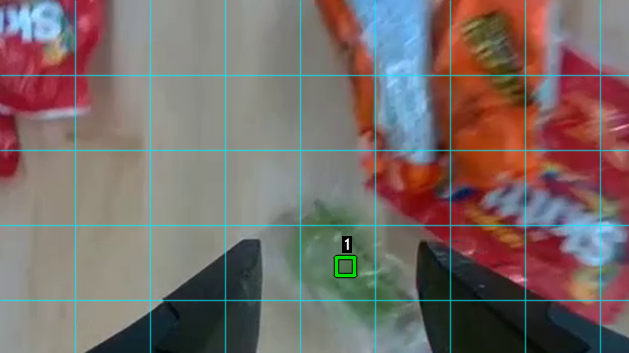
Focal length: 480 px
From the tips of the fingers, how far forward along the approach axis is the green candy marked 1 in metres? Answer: about 0.036 m
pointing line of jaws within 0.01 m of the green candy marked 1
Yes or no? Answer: no
